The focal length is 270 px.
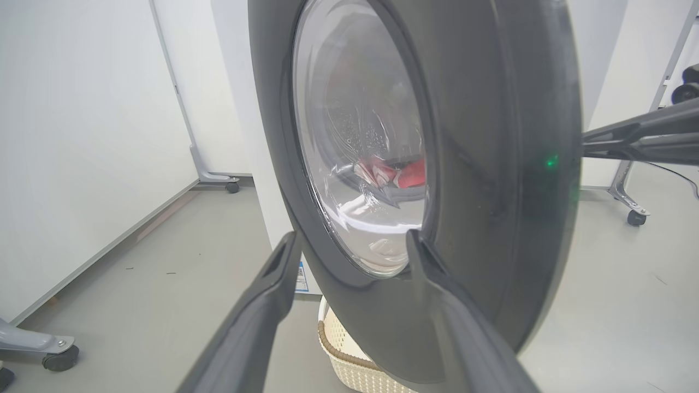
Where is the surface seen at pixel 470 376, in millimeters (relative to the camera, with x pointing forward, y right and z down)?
(57, 26, 36)

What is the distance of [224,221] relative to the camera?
3.636ft

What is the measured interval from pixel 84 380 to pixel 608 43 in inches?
44.48

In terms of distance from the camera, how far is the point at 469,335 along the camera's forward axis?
0.07m

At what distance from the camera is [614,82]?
85.0 centimetres

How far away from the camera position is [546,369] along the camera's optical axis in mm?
538

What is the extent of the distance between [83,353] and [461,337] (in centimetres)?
90.7

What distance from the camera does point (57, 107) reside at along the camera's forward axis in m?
0.68

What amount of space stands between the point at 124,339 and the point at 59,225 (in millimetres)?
394

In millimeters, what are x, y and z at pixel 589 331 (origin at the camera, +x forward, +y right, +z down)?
(607, 558, 283)

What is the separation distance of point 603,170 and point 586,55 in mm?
945

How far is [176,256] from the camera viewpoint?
0.92 m

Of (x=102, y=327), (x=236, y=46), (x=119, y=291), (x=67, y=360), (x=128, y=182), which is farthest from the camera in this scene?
(x=128, y=182)

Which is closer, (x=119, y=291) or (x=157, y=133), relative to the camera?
(x=119, y=291)

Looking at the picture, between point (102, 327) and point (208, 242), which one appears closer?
point (102, 327)

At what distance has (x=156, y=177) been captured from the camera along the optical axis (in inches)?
41.00

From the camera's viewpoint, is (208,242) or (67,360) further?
(208,242)

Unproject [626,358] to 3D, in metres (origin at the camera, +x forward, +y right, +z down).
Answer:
(0.542, 0.589, 0.318)

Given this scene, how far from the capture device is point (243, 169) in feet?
4.16

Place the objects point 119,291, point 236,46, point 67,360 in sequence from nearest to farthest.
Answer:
point 236,46, point 67,360, point 119,291

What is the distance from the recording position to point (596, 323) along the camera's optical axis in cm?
62.1

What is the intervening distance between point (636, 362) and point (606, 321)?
0.11 m

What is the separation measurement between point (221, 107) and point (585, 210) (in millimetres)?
1554
